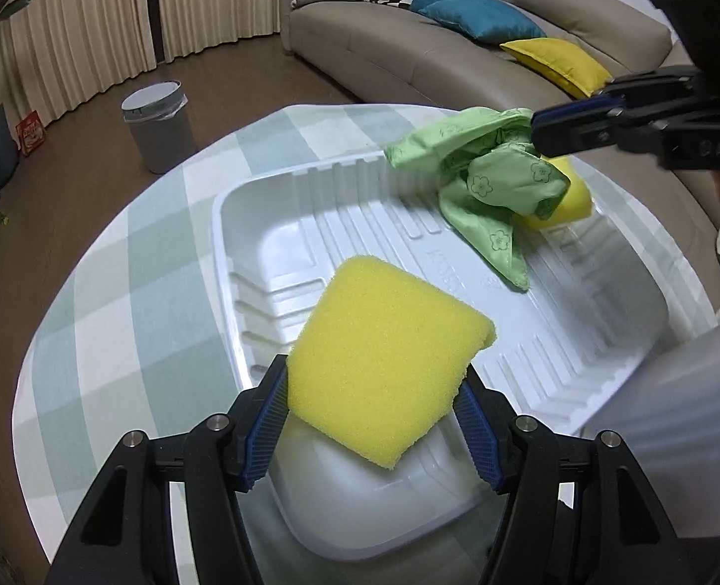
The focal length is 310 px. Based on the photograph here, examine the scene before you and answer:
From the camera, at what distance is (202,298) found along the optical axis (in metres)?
0.159

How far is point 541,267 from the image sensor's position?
0.616 feet

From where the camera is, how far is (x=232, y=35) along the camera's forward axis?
1606 mm

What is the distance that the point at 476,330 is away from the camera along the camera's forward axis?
0.099m

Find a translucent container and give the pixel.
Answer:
[695,414]

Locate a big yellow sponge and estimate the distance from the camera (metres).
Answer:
(386, 354), 0.101 metres

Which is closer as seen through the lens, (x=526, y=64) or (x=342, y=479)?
(x=342, y=479)

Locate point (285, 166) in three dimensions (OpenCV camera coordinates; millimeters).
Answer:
(-58, -97, 219)

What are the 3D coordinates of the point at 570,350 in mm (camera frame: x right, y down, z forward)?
(131, 37, 157)

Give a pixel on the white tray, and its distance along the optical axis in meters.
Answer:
(252, 205), 0.168 meters

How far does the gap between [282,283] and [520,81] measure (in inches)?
33.83

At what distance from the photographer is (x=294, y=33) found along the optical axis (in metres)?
1.226

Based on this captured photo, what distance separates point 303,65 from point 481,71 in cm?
121.5

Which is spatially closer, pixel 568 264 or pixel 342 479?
pixel 342 479

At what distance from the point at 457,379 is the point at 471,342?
0.013 meters

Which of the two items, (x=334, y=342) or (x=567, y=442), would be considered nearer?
(x=567, y=442)

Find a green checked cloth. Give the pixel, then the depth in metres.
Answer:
(137, 265), 0.165 metres

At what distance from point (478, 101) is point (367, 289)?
2.454 feet

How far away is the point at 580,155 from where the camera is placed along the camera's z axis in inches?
18.94

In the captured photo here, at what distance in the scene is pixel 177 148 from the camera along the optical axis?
0.807m

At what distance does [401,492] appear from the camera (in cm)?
11.5
